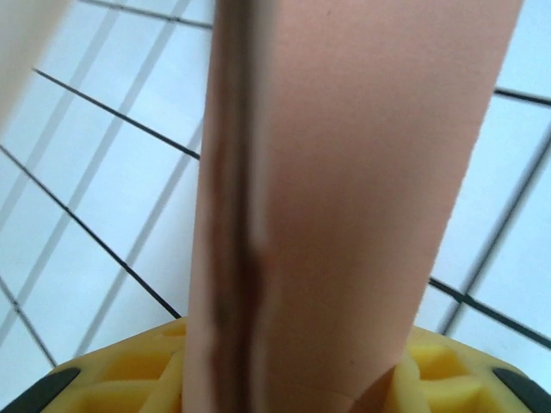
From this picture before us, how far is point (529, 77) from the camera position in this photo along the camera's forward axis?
0.536 feet

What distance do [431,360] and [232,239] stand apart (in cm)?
4.7

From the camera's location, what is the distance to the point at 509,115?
0.16 m

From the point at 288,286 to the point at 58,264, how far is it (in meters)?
0.31

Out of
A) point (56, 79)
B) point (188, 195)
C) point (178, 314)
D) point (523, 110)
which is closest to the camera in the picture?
point (523, 110)

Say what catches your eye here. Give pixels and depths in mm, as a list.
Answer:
- paper box (344, 216): 54 mm

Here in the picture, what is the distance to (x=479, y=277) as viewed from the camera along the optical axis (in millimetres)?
153

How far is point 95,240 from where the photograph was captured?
280 mm

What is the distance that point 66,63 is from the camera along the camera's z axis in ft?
1.23

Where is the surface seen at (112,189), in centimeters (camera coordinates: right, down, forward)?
(-13.6, -1.6, 28.6)

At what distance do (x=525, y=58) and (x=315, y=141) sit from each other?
0.578ft

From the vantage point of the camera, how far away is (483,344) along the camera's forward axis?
146 mm

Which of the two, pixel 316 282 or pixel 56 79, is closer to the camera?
pixel 316 282

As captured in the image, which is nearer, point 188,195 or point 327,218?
point 327,218

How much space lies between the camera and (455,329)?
15.2 cm

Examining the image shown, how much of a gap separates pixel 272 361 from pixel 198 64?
266 millimetres

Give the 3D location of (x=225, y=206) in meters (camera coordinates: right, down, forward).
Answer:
(-0.008, 0.000, 0.055)

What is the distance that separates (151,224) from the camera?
0.839 ft
